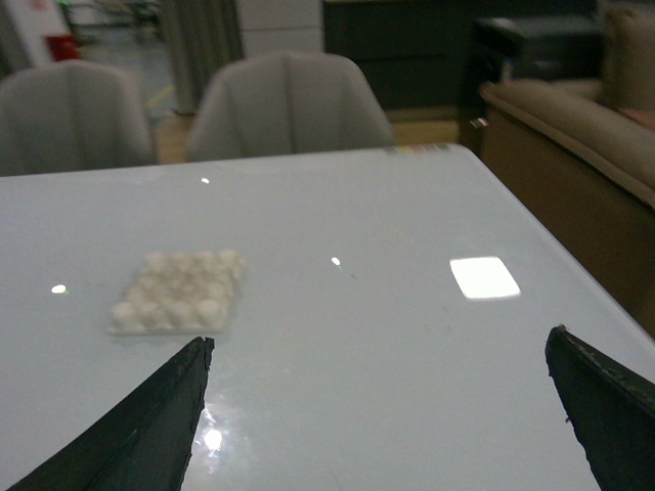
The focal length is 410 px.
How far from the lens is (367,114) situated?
939mm

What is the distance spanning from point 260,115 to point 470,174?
51.2cm

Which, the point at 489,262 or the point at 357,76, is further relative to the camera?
the point at 357,76

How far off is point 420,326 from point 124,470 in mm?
412

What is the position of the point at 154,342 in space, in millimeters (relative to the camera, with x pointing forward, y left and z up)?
(442, 189, -100)

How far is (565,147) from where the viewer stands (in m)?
1.213

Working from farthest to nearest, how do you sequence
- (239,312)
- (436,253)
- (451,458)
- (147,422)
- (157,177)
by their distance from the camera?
1. (157,177)
2. (436,253)
3. (239,312)
4. (451,458)
5. (147,422)

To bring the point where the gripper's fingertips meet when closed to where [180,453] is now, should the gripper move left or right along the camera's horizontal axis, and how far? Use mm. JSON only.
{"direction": "left", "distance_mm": 39}

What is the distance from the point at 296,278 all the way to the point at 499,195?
399mm

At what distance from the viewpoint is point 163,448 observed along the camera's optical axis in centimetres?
7.8

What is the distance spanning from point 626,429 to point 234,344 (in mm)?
401

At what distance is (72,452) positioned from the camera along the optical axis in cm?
6.5

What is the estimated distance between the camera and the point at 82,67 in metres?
0.942

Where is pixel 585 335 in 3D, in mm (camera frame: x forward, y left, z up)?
(436, -279, -92)

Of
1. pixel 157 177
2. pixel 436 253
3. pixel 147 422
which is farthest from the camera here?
pixel 157 177

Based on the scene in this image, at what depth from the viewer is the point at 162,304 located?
19.20 inches

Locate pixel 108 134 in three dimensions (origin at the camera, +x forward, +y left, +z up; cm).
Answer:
(95.1, 51.5, 27.3)

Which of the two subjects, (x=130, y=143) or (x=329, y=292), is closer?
(x=329, y=292)

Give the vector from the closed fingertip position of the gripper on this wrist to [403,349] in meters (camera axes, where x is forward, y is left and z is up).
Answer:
(0.326, -0.072, -0.081)

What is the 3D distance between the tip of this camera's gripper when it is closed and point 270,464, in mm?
283

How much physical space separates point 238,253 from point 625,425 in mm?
537

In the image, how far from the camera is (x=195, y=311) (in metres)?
0.476

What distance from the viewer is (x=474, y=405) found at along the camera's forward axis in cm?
36.8

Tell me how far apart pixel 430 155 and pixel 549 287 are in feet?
1.421

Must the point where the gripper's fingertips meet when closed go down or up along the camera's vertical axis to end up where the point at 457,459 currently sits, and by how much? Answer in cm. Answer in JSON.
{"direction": "down", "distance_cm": 14.9}

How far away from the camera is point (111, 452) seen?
65mm

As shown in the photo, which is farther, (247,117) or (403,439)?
(247,117)
